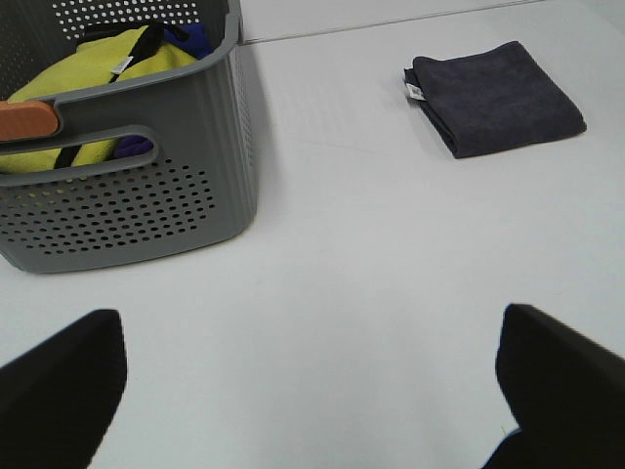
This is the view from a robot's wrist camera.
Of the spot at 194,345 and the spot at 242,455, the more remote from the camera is the spot at 194,345.
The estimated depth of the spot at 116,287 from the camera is 16.4 inches.
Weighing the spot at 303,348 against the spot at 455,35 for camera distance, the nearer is the spot at 303,348.
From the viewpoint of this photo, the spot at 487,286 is 15.7 inches away.
